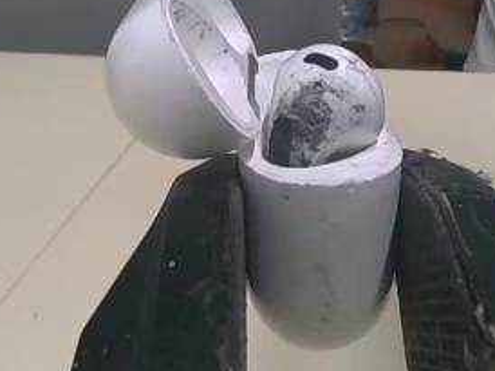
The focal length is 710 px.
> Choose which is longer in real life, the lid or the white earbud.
the lid
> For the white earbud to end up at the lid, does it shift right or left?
left
